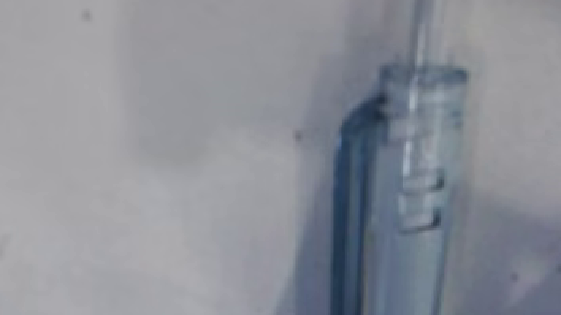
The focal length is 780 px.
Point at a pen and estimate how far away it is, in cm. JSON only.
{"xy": [400, 140], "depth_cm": 9.4}
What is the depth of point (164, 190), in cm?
11.0
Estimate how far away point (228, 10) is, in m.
0.099
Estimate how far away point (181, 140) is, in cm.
10.6
